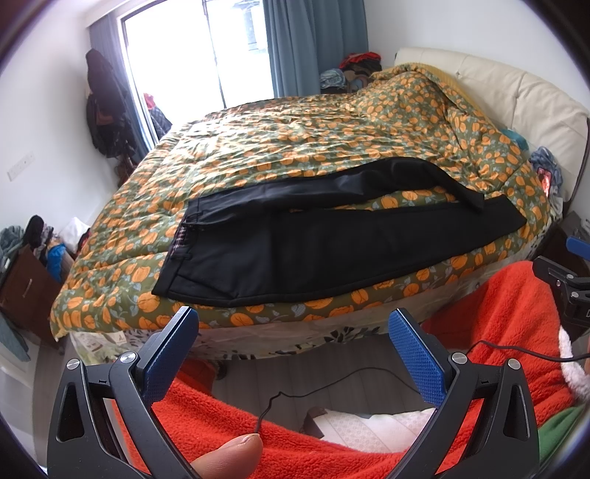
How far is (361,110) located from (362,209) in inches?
42.13

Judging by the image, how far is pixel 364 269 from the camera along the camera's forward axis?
398mm

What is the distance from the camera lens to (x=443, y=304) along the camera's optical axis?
20.59 inches

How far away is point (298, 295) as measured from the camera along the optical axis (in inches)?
14.81

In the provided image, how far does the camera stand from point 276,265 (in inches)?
16.12

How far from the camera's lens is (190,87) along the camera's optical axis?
2.25 m

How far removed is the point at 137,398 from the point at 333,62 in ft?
9.84

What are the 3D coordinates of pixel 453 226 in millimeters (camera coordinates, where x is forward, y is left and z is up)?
(442, -381, 43)

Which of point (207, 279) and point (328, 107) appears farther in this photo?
point (328, 107)

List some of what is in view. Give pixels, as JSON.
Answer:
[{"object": "black cable", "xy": [329, 385]}]

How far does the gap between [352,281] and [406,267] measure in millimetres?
110

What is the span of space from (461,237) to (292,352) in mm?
495

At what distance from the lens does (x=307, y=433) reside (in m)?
0.26

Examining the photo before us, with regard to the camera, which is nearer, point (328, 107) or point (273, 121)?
point (273, 121)

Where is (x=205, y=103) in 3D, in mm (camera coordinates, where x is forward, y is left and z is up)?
(2426, 1152, 1855)

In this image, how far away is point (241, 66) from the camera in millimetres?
2078

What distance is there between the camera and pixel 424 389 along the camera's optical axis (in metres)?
0.07

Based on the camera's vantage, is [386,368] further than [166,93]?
No
